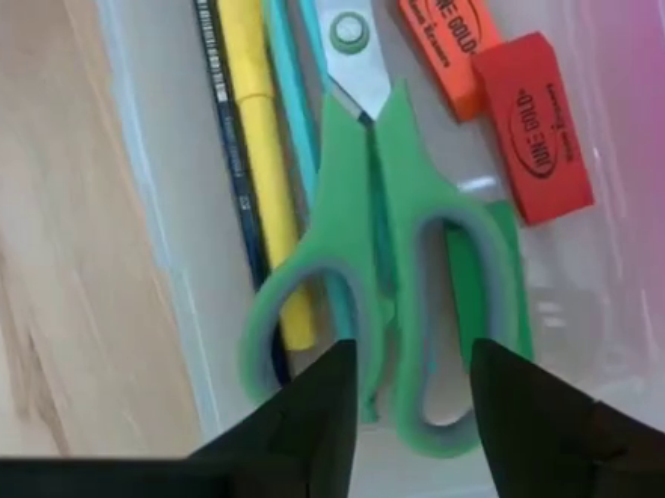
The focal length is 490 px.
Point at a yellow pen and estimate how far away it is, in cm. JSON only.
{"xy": [267, 165], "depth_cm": 14.6}
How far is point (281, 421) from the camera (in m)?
0.067
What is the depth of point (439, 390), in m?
0.152
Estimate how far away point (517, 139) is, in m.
0.138
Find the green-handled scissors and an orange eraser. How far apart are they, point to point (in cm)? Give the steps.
Green-handled scissors: pixel (379, 151), depth: about 13.8 cm
Orange eraser: pixel (451, 23), depth: about 13.9 cm
Difference across the image: about 4.3 cm
Depth difference = 13.9 - 13.8 = 0.1 cm
Total distance = sqrt(difference across the image^2 + depth difference^2) = sqrt(4.3^2 + 0.1^2) = 4.3 cm
